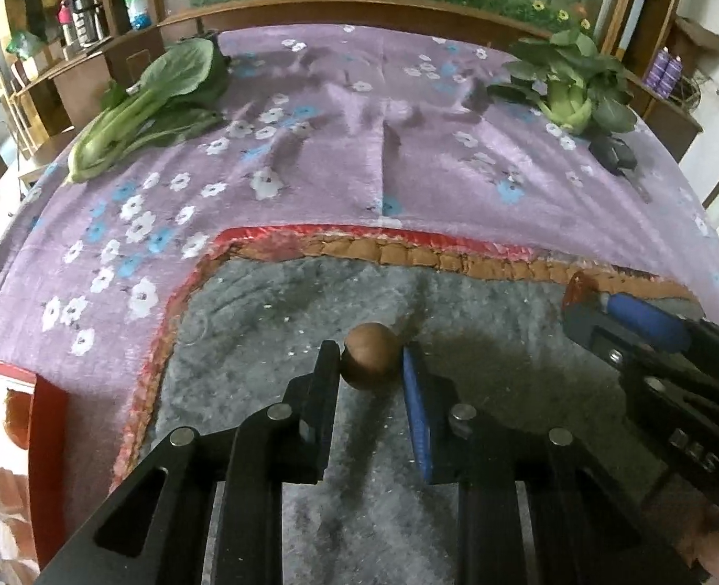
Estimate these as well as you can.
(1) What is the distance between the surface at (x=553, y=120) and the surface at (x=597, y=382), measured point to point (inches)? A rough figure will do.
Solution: 12 in.
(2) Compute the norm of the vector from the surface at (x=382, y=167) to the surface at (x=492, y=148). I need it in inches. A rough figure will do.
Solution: 4 in.
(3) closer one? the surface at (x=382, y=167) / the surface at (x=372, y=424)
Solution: The surface at (x=372, y=424).
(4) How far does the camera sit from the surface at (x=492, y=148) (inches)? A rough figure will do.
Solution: 10 in.
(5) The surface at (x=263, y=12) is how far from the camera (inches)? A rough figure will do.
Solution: 31 in.
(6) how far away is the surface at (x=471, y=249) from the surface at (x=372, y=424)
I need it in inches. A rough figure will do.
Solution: 4 in.
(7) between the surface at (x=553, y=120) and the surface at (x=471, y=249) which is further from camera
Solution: The surface at (x=553, y=120).
